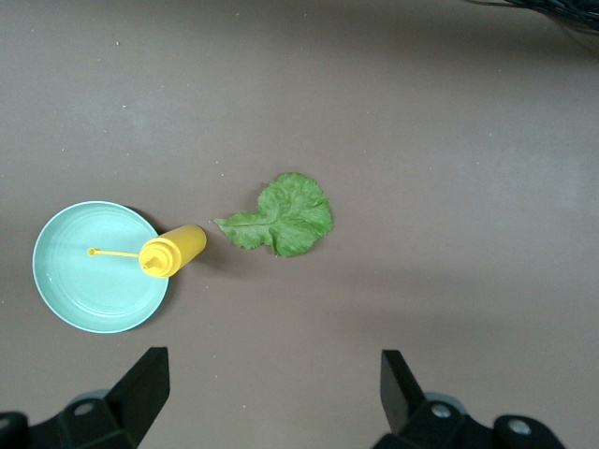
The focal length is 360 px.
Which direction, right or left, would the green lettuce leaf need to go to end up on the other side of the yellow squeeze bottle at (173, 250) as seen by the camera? Left.
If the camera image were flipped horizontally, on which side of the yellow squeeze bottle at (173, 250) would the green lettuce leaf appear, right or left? Left.
